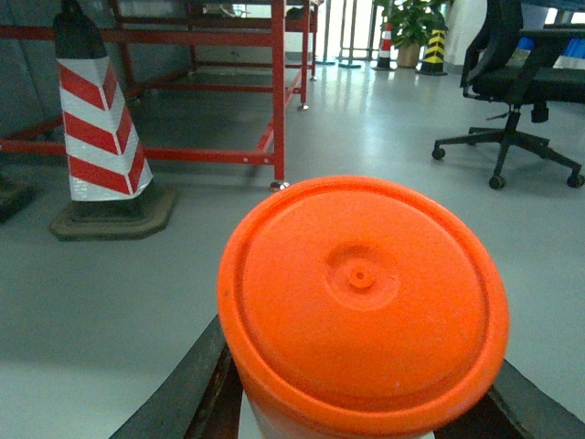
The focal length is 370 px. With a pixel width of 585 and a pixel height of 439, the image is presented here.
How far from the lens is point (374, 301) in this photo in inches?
2.47

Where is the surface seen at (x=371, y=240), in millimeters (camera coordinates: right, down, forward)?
(13, 2, 64)

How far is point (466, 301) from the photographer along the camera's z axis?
0.204 ft

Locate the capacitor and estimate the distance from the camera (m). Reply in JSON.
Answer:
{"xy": [362, 293], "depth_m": 0.063}

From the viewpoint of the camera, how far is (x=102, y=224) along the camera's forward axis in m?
1.169

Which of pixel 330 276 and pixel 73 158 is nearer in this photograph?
pixel 330 276

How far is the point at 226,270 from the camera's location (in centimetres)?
6.4

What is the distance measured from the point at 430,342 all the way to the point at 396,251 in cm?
1.6

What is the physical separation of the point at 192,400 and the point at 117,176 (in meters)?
1.219

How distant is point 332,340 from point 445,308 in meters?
0.020

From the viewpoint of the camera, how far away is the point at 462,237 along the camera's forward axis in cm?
6.6

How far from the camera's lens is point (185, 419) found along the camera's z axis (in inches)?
2.40

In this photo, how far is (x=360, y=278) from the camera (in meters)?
0.064

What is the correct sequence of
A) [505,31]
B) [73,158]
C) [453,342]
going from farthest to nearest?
[505,31], [73,158], [453,342]

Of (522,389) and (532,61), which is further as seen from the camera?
(532,61)

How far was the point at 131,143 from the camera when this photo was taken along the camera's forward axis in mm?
1180

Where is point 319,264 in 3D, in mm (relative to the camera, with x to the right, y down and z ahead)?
(3, 6, 63)

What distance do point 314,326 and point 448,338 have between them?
22 mm
